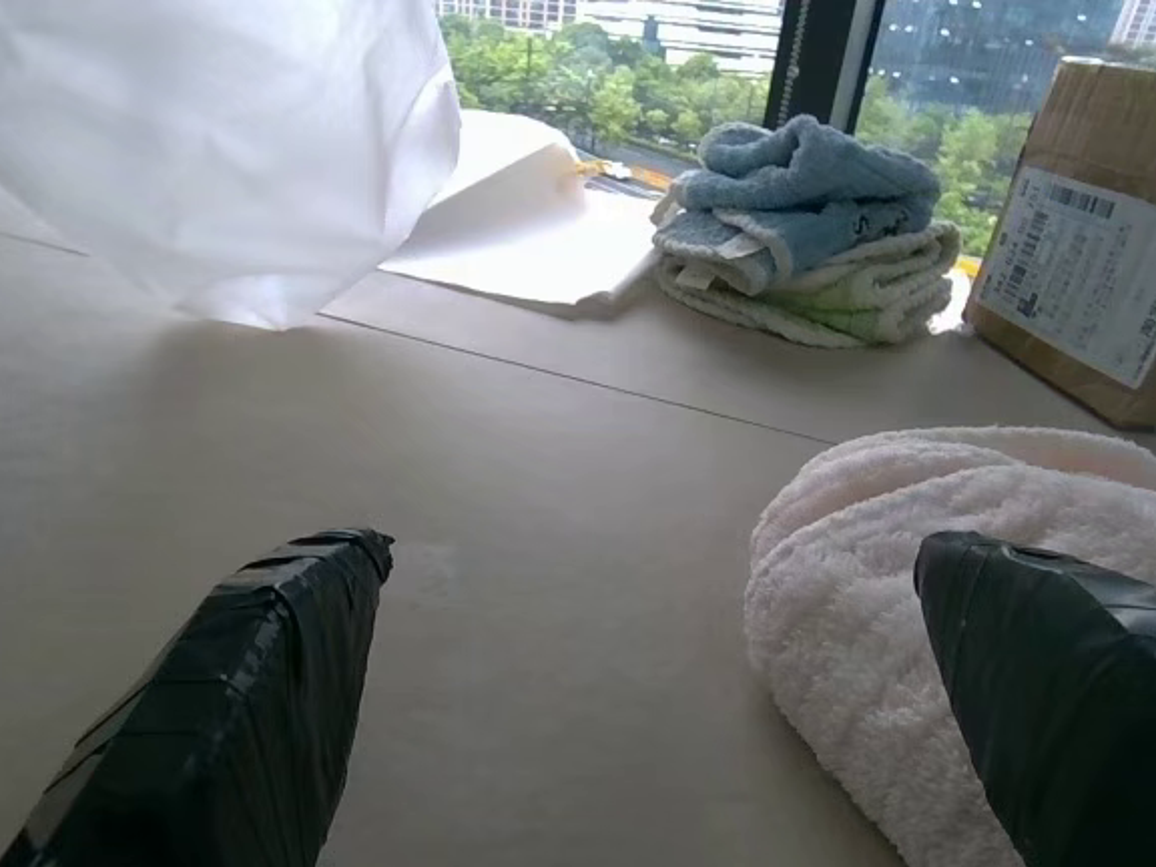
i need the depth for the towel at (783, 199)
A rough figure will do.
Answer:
Approximately 42 cm.
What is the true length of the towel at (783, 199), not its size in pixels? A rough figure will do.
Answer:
Roughly 13 cm at its longest.
